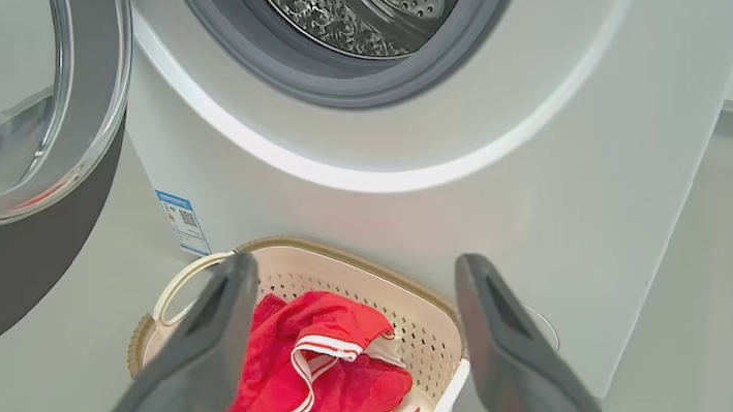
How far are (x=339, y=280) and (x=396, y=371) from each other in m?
0.10

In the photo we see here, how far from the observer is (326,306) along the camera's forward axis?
44.8 centimetres

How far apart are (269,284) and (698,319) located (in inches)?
18.76

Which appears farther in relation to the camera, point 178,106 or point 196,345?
point 178,106

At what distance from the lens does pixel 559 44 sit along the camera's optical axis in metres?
0.32

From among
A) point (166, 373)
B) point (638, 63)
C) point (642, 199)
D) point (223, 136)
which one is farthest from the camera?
point (223, 136)

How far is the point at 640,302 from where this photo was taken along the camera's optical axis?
1.268 feet

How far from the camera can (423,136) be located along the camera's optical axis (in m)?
0.41

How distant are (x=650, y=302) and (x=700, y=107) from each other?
38.5 centimetres

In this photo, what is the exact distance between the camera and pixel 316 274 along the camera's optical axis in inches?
20.62

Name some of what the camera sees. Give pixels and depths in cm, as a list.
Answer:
- blue label [183, 224]: 63.8 cm

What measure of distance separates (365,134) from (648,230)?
22.0 cm

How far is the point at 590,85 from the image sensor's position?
0.31 m

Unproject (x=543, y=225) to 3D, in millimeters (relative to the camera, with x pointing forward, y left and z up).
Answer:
(382, -129, -15)

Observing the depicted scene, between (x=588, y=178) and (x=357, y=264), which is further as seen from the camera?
(x=357, y=264)

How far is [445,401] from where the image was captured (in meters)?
0.34

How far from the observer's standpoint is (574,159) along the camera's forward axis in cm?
34.0

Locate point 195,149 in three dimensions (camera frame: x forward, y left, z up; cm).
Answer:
(52.7, 18.0, 6.0)
